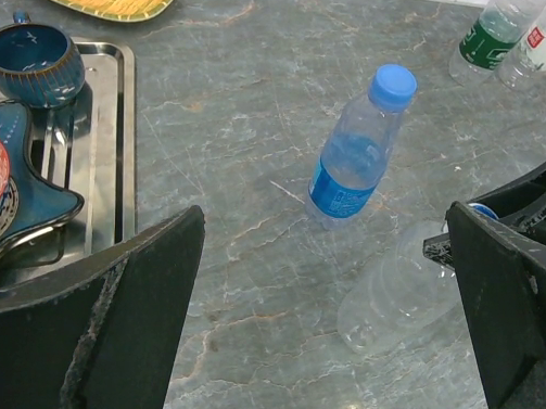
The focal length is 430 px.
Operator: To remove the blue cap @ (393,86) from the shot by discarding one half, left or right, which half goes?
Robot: right
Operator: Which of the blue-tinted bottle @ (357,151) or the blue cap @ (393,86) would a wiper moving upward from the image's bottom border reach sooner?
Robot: the blue-tinted bottle
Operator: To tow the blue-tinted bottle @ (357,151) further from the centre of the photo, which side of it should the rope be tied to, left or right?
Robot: right
